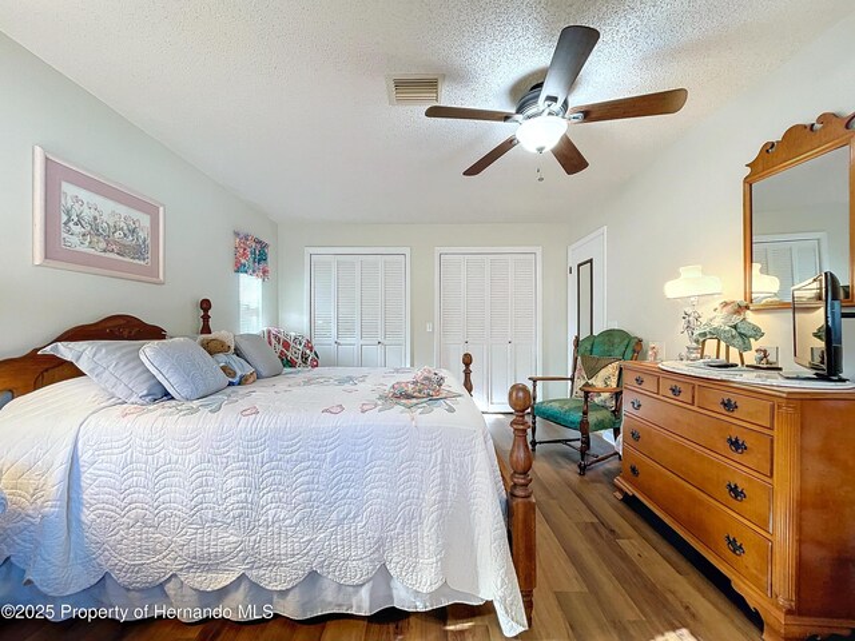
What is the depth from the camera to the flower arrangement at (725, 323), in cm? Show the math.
Opposite edges: (695, 333), (764, 333)
True size across the line of sight ≈ 35.0 cm
Apparent size = 764 - 695 = 69 px
Focal length ≈ 350 px
Distance from the camera = focal length × true size / apparent size = 350 × 35.0 / 69 = 177.5 cm
